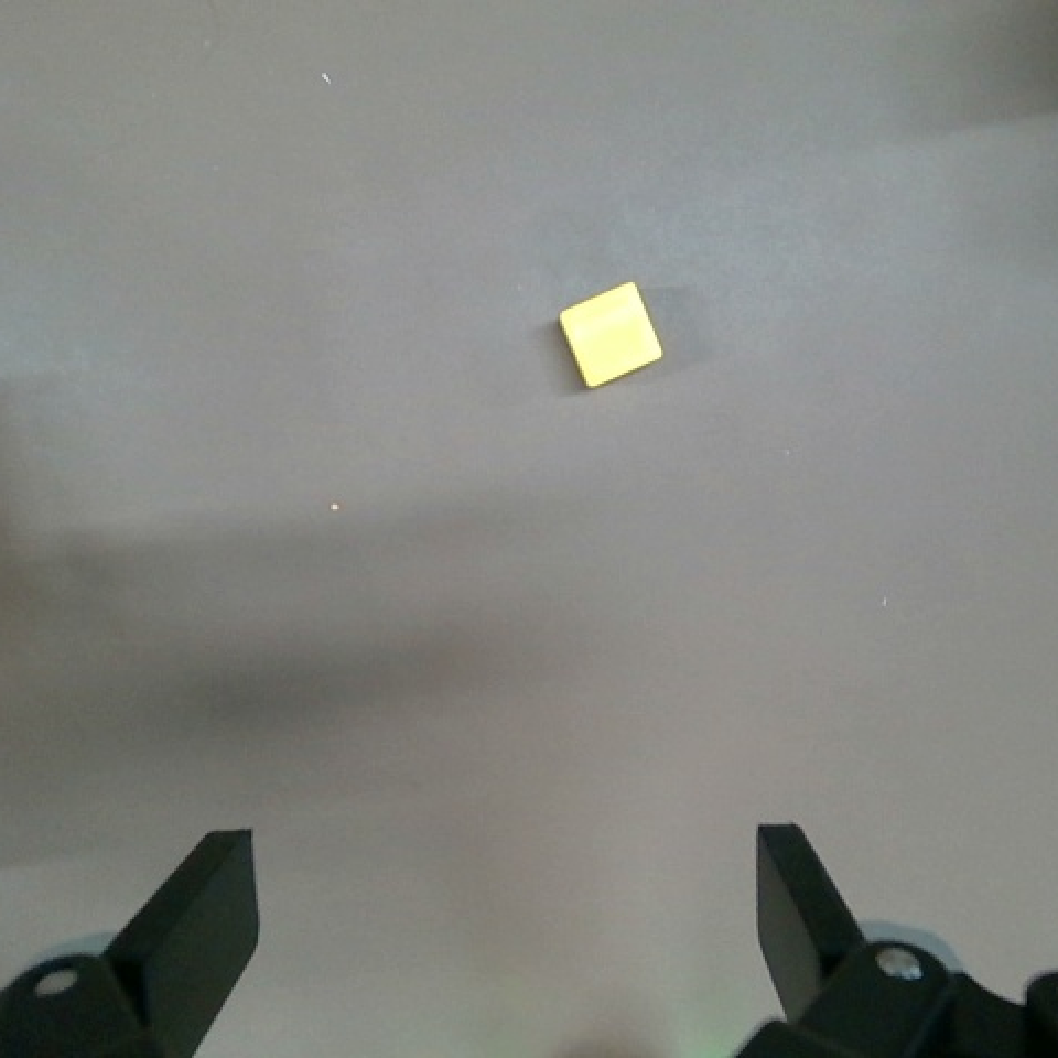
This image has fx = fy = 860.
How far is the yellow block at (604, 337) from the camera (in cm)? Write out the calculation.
Physical size ≈ 5.1 cm
Edges: (574, 350), (649, 319)
Size in pixels = √((649 - 574)² + (350 - 319)²) = 81 px
Depth = focal length · physical size / size in pixels = 860 · 5.1 / 81 = 54.1 cm
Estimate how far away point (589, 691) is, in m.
0.618
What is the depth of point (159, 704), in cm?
61.6
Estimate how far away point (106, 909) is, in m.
0.649
